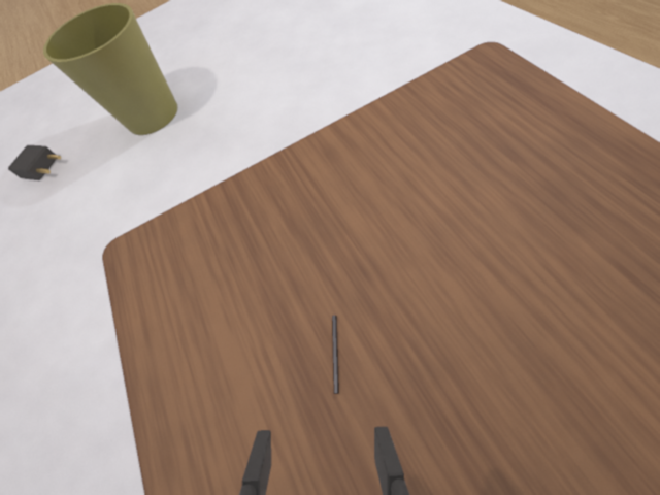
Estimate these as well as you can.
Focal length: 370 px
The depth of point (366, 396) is 22 cm.
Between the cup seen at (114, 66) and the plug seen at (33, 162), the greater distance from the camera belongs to the plug.
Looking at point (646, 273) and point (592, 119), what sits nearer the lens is point (646, 273).
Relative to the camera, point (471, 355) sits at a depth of 21 cm.
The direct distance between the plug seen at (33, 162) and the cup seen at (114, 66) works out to 15 cm.
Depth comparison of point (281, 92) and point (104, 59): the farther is point (281, 92).
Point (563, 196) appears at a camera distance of 25 cm.
